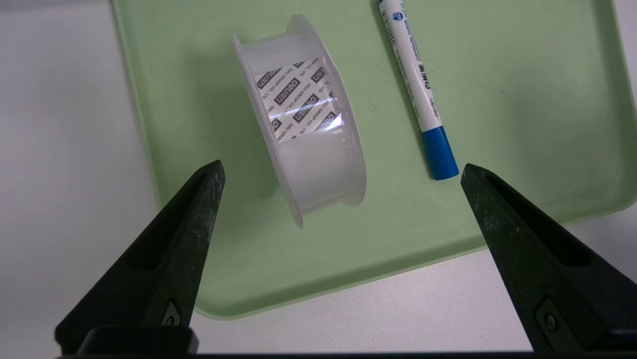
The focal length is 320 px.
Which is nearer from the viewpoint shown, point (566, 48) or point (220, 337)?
point (220, 337)

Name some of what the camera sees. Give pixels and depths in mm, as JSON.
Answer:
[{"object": "tape roll", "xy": [303, 145], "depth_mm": 132}]

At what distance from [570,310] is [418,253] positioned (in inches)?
7.04

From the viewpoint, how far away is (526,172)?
10.33 inches

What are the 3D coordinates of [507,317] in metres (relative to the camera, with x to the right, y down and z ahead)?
(0.153, 0.110, 0.257)

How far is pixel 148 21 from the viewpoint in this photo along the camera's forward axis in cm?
21.9

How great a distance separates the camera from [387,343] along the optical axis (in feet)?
0.788

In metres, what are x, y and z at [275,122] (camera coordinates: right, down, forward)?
(-0.017, -0.023, 0.128)

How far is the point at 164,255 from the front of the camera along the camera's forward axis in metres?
0.077

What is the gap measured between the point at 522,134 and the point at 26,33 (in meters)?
0.369

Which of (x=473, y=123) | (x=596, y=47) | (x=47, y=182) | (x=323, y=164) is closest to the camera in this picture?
(x=323, y=164)

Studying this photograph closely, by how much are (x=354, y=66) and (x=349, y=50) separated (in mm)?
13

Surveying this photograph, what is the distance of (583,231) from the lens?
0.890 feet

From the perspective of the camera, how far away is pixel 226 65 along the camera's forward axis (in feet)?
0.742

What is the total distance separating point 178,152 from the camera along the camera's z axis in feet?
0.719

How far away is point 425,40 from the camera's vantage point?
0.251 meters

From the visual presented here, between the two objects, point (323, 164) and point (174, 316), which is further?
point (323, 164)

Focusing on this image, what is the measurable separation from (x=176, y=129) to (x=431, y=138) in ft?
0.594
